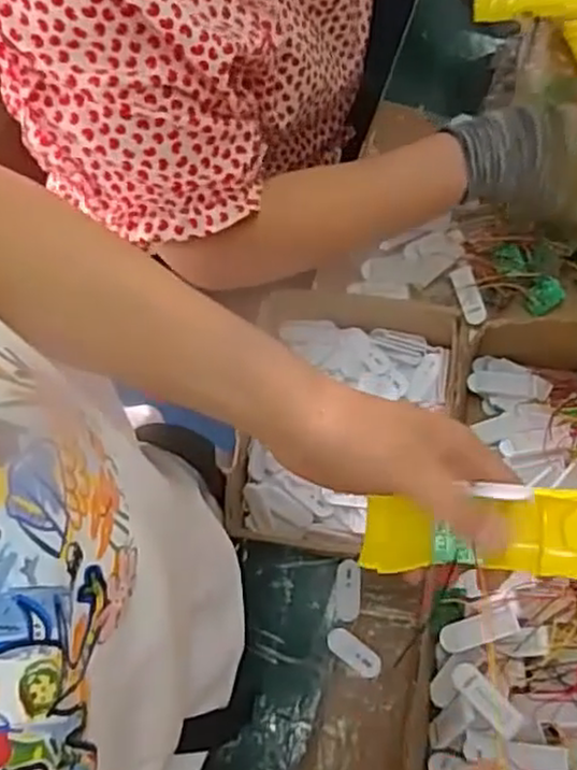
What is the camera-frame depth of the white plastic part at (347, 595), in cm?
63.5
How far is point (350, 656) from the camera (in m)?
0.62
